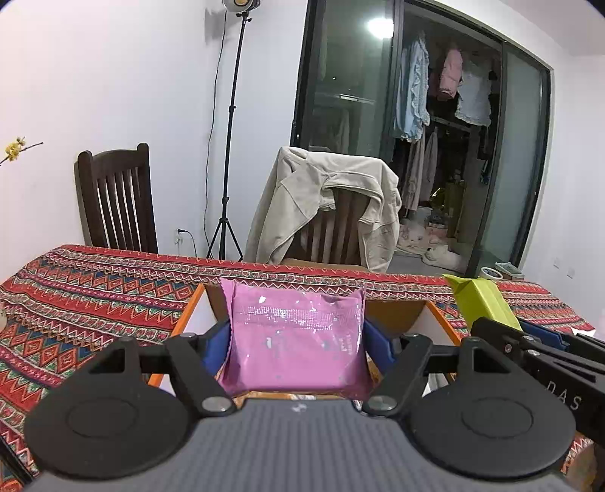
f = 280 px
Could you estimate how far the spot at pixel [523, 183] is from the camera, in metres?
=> 1.956m.
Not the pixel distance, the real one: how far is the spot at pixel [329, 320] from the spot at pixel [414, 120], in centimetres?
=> 258.1cm.
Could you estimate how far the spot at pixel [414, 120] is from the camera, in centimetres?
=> 218.5cm.
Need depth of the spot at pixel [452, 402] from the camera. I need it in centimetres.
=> 5.4cm.
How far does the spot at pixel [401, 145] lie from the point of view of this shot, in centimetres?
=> 292.0cm.
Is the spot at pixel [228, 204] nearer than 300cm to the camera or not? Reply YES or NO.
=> YES.
